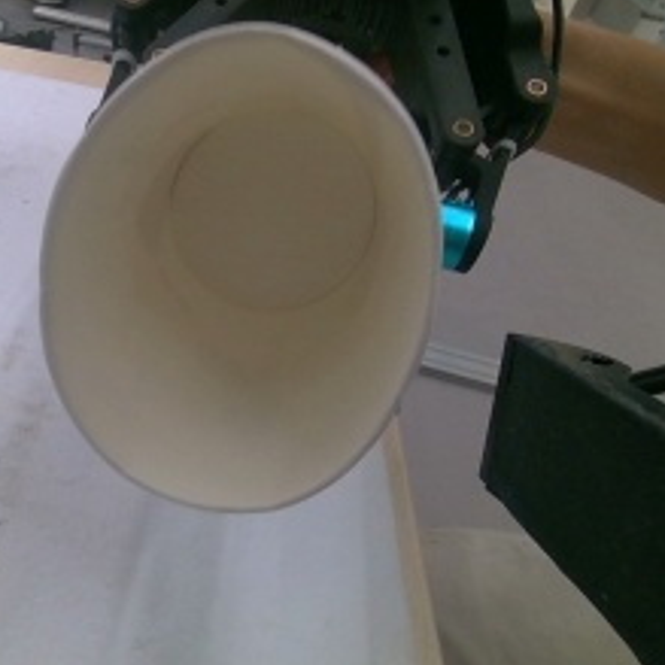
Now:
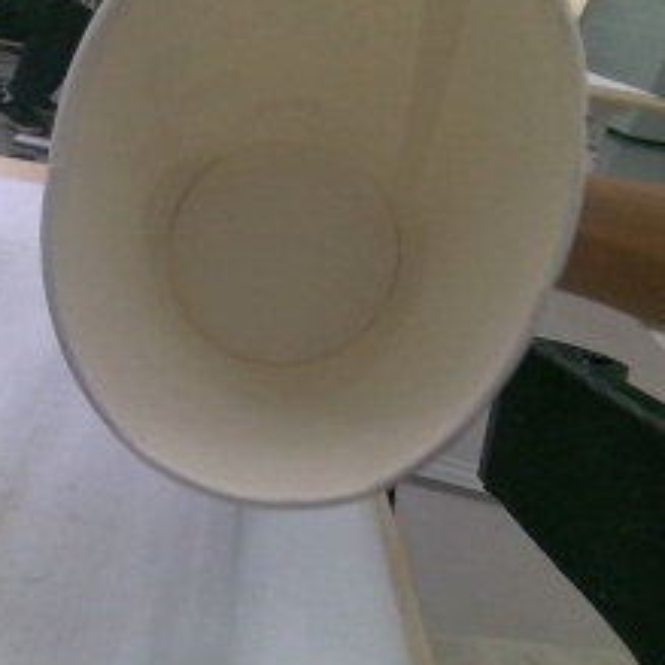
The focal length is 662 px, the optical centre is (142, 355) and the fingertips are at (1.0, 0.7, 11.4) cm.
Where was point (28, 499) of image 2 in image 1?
[61, 409]
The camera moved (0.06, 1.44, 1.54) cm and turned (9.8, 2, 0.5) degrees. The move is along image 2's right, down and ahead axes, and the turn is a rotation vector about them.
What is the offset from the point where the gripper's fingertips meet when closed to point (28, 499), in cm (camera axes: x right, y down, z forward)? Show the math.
Same point in image 1: (61, 409)
Lens distortion: small
Without the rotation = (61, 409) rotated by (-9.8, -2, -0.5) degrees = (36, 527)
Shift in y = 527 - 499 = 28 px
Pixels from centre = 527 - 355 = 172 px
Depth = (focal length * move down - pixels from centre * move ahead) / shift = (662 * 1.44 - 172 * 1.54) / 28 = (953.28 - 264.88) / 28 = 688.4 / 28 = 24.6 cm
Right of the camera = (x - centre x) * depth / focal length = (28 - 142) * 24.6 / 662 = -4.2 cm
Down from the camera = (y - centre y) * depth / focal length = (499 - 355) * 24.6 / 662 = 5.4 cm
From the fingertips = (right, down, depth) - fingertips = (-4.2, 5.4, 24.6) - (1.0, 0.7, 11.4) = (-5.2, 4.7, 13.2) cm
Between the fingers? no
